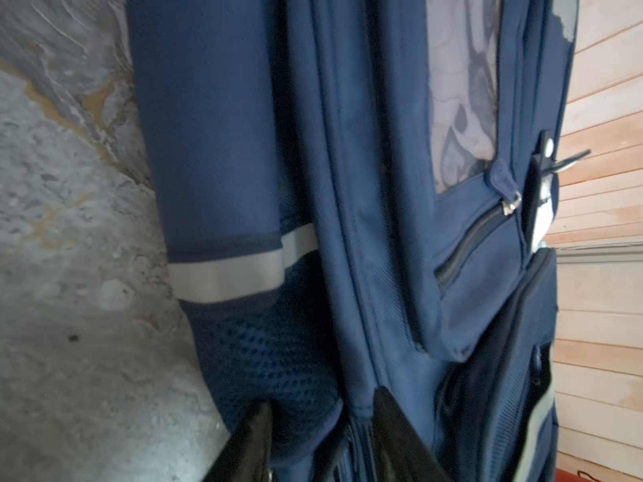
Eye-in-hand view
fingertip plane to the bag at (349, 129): 1.5 cm
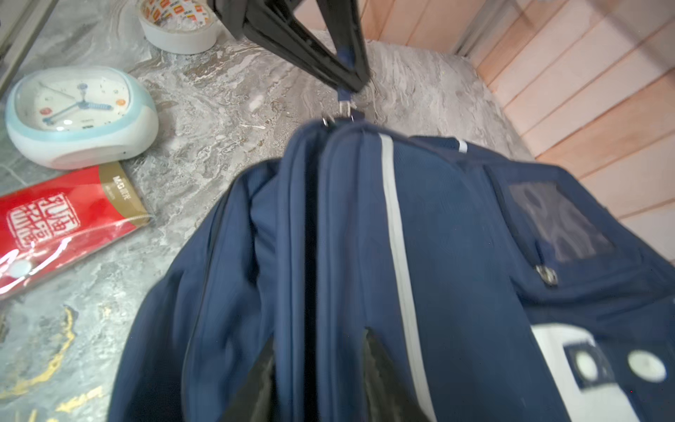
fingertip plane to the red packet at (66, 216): 10.8 cm
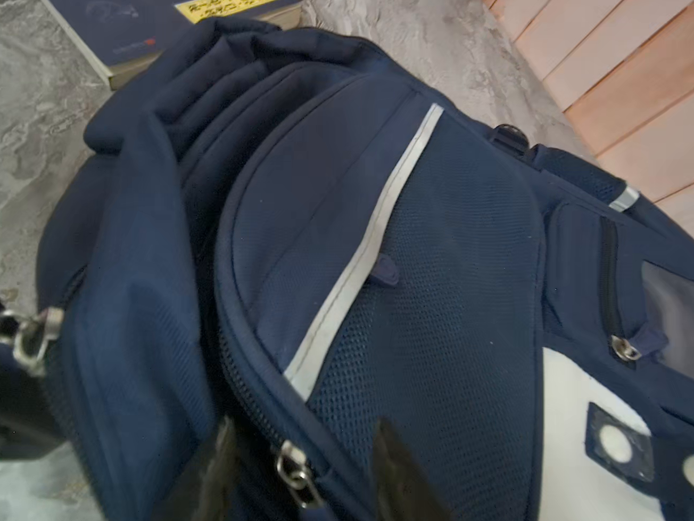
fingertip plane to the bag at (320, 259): 4.7 cm
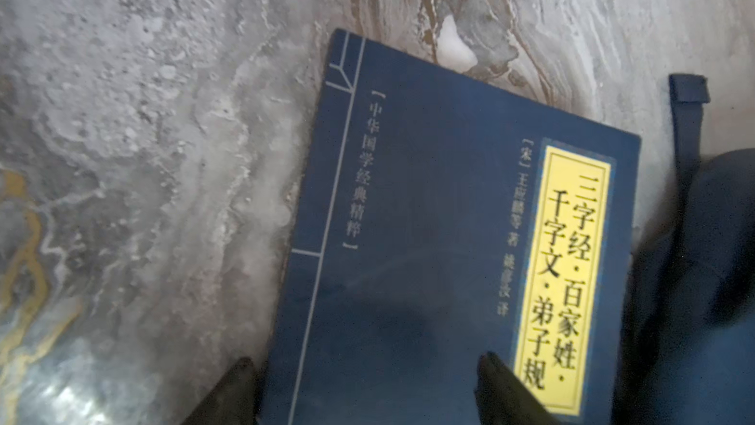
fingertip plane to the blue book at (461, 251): 2.8 cm
